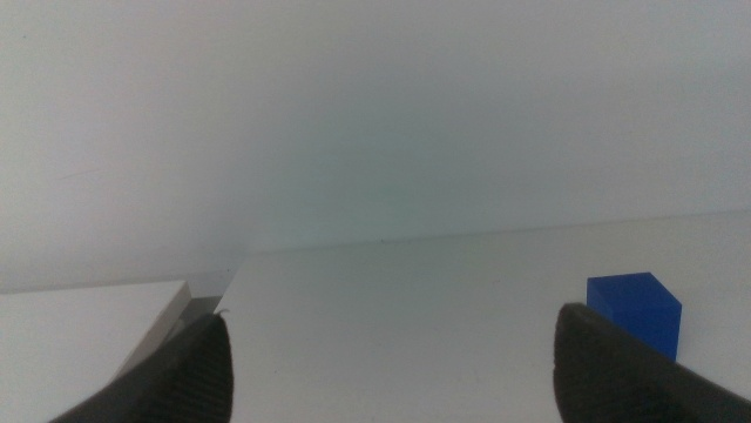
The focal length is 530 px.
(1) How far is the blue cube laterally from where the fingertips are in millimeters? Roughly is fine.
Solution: 182 mm to the right.
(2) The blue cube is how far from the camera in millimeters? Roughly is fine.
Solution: 391 mm.
